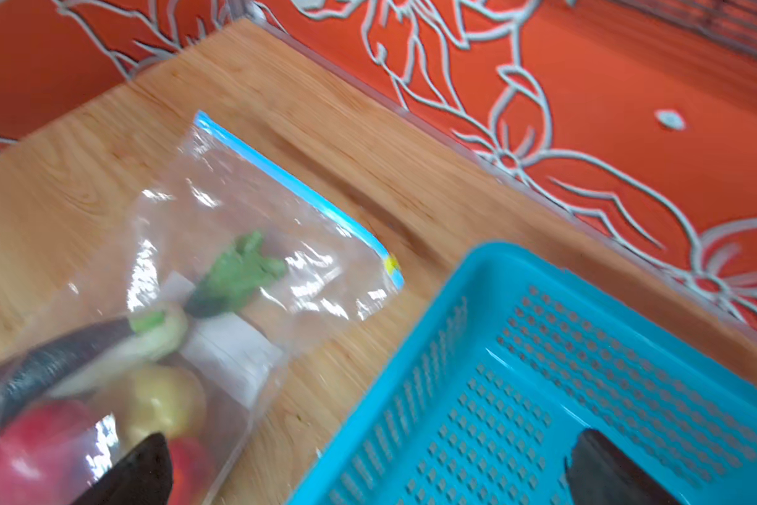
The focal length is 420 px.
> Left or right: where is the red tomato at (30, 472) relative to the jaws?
Left
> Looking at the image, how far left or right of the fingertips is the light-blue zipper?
1.4 inches to the left
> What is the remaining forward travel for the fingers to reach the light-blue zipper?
About 11.0 inches
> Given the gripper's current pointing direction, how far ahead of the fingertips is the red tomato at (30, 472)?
About 4.1 inches
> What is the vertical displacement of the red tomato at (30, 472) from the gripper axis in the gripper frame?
6.5 inches down
